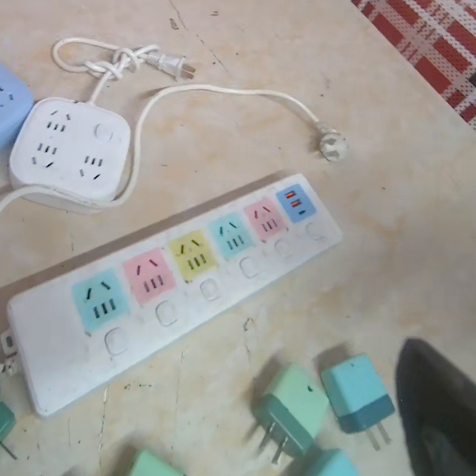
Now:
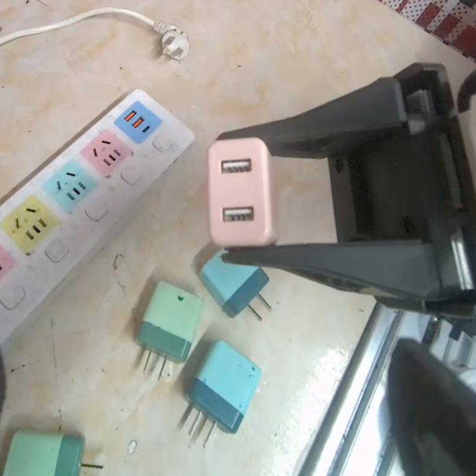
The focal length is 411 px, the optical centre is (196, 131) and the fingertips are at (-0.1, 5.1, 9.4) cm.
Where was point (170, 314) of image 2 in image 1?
[298, 400]
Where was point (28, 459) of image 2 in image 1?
out of view
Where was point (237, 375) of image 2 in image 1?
out of view
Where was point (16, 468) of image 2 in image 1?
out of view
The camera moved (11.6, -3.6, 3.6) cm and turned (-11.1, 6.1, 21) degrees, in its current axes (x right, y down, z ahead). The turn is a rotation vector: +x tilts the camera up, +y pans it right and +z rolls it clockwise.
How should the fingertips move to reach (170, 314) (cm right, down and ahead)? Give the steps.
Same point in image 1: (298, 400)
Lens distortion: small
Without the rotation = (298, 400) rotated by (11.1, -6.1, -21) degrees = (312, 255)
Disparity in x = 312 − 170 = 142 px
Pixels from centre = 312 − 196 = 116 px
Depth = (focal length × move right − pixels from centre × move ahead) ÷ disparity = (411 × 11.6 − 116 × 3.6) ÷ 142 = (4767.6 − 417.6) ÷ 142 = 4350 ÷ 142 = 30.6 cm
Right of the camera ≈ -2.0 cm
Down from the camera ≈ 12.8 cm
From the fingertips = (right, down, depth) − fingertips = (-2.0, 12.8, 30.6) − (-0.1, 5.1, 9.4) = (-1.9, 7.7, 21.2) cm
Would closing now pinch that exact spot? no
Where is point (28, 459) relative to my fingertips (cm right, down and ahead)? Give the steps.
Same point in image 1: out of view, so can't triangulate
Depth by eye ≈ 25.9 cm
Right of the camera ≈ -10.6 cm
Down from the camera ≈ 19.4 cm
From the fingertips = (right, down, depth) − fingertips = (-10.6, 19.4, 25.9) − (-0.1, 5.1, 9.4) = (-10.5, 14.3, 16.5) cm
Would closing now pinch that exact spot? no
